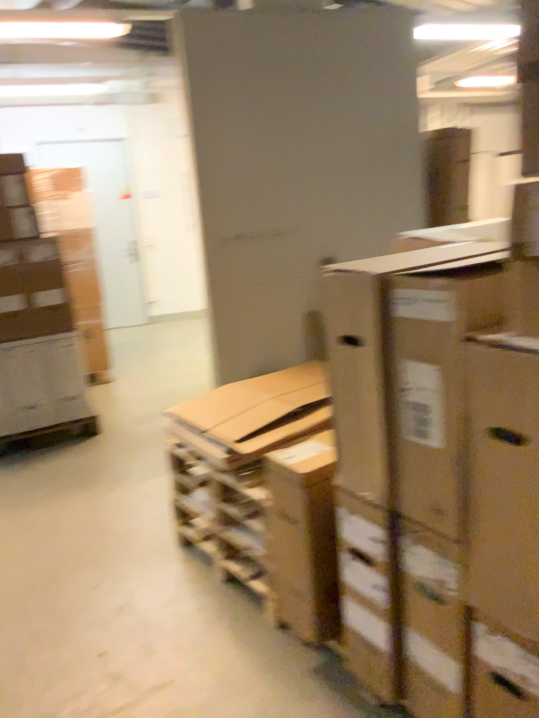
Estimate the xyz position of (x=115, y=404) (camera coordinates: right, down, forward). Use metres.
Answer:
(-1.19, 0.41, 4.64)

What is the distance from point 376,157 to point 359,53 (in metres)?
0.57

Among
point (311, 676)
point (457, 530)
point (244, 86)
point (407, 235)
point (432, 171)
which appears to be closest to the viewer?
point (457, 530)

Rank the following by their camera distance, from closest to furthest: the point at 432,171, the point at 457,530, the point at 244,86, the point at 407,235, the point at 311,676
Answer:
1. the point at 457,530
2. the point at 407,235
3. the point at 311,676
4. the point at 244,86
5. the point at 432,171

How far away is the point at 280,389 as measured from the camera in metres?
2.73

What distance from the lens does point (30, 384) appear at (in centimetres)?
392

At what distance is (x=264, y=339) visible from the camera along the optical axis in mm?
3482

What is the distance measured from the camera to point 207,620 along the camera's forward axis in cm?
227

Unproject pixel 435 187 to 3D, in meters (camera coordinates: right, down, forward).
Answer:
(1.00, -0.98, 3.57)

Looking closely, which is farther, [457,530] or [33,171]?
[33,171]

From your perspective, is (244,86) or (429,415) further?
(244,86)

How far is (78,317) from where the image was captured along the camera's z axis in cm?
401

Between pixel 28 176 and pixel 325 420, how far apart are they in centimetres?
253

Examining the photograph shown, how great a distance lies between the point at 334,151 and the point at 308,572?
2.39m

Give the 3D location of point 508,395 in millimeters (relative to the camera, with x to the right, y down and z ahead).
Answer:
(477, 88, 1187)

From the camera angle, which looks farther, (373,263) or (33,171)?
(33,171)

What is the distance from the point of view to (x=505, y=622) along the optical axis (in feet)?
4.42

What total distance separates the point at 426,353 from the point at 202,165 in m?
2.22

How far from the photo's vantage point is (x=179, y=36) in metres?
3.12

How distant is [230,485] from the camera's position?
253cm

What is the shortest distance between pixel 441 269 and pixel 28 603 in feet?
6.99

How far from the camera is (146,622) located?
89.7 inches

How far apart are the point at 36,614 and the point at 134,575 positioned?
0.41m
